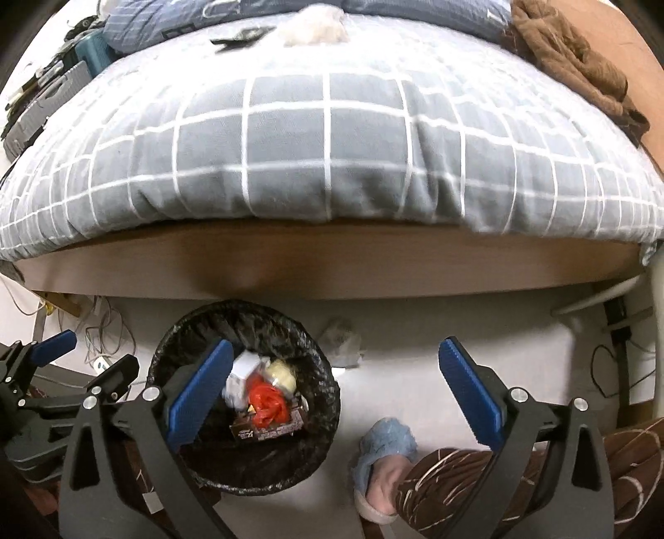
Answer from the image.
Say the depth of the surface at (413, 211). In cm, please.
16.2 centimetres
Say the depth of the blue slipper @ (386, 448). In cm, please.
40.2 centimetres
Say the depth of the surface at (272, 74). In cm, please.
12.9 centimetres
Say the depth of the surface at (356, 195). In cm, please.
14.8 centimetres
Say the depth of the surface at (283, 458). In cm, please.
30.7 centimetres
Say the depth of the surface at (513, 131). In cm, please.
14.2 centimetres
